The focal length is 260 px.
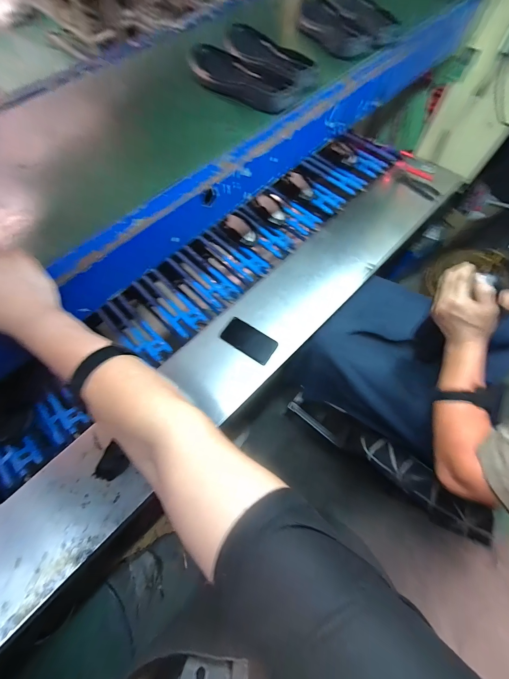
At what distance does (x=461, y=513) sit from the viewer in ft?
2.12

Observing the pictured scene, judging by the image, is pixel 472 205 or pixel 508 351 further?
pixel 472 205

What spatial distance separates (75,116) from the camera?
22.25 inches

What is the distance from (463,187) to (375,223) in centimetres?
38.2

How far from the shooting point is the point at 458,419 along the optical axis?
42.6 cm

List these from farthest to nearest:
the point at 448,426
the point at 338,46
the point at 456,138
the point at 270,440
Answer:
the point at 270,440
the point at 456,138
the point at 338,46
the point at 448,426

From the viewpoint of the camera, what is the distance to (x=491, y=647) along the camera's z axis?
3.368 feet

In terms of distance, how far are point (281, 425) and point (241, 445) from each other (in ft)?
0.70

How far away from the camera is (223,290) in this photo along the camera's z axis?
837mm

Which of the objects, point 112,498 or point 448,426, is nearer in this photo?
point 448,426

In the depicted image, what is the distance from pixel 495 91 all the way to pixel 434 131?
0.570 feet

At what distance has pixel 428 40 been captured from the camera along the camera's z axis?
56.0 cm

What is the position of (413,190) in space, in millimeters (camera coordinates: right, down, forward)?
(581, -542, 949)

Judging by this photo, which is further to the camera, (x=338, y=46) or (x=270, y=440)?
(x=270, y=440)

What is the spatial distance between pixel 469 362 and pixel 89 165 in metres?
0.93

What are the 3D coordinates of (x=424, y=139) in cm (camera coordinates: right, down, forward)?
(61.7, -72.7, 94.7)

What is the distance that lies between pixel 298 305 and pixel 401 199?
1.954 feet

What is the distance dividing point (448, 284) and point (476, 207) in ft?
4.28

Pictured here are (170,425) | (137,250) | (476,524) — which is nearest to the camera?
(170,425)

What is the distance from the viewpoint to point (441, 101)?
85.0 centimetres

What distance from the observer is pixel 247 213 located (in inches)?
34.54

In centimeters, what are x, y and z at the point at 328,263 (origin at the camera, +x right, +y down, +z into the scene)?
(24.3, -25.1, 85.6)

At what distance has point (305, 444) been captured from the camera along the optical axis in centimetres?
123.3
